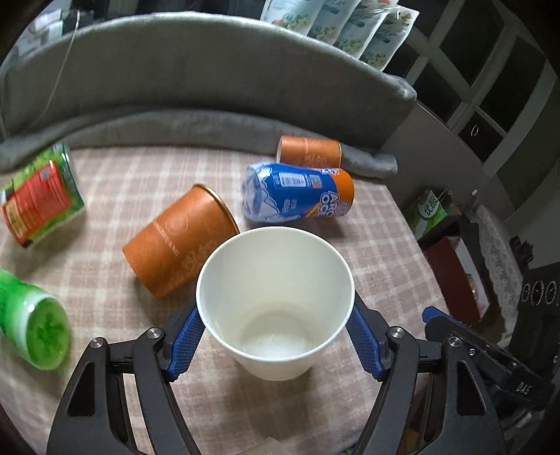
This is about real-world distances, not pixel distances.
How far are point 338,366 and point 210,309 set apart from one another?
0.509 ft

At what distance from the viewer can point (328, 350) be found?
7.31 inches

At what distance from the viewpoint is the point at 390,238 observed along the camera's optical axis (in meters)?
0.318

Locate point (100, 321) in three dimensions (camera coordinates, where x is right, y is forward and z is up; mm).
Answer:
(-154, 130, -77)

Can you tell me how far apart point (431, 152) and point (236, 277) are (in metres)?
0.593

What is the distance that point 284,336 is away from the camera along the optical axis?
0.152 m

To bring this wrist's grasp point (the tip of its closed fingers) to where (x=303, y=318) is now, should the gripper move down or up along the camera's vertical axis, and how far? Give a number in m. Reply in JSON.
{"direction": "down", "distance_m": 0.030}

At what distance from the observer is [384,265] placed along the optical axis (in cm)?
27.8

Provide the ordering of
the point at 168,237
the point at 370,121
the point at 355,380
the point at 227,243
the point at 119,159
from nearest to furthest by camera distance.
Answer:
the point at 227,243, the point at 168,237, the point at 355,380, the point at 119,159, the point at 370,121

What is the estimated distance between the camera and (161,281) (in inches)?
5.45

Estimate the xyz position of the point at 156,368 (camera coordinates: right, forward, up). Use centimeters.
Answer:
(-4.0, 5.4, -4.6)

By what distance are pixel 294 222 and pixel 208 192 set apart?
0.134 meters

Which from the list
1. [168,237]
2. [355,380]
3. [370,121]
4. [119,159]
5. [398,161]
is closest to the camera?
[168,237]

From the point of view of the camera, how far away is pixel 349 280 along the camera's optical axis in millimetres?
100

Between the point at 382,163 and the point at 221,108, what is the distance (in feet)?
1.041

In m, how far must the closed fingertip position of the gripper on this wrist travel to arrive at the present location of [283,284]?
0.016

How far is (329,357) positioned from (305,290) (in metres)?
0.098

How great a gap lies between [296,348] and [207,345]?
0.243 feet

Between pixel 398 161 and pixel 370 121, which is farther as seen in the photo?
pixel 398 161

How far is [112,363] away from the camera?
5.4cm

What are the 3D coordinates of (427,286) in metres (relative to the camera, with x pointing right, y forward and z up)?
(0.247, 0.281, -0.087)

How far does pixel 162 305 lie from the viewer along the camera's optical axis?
0.535 ft

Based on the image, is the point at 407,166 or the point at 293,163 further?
the point at 407,166

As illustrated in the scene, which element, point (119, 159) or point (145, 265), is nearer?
point (145, 265)

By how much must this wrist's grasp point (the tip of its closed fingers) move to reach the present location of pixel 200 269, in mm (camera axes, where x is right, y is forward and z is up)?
(-60, 32, 6)

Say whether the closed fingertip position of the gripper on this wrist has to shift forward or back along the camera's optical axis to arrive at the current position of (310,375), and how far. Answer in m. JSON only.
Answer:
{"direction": "forward", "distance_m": 0.036}

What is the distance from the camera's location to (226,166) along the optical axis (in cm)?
28.9
